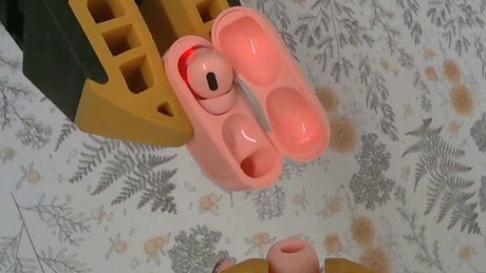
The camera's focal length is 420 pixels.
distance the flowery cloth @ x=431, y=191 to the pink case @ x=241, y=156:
0.394m
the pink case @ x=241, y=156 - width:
0.042m
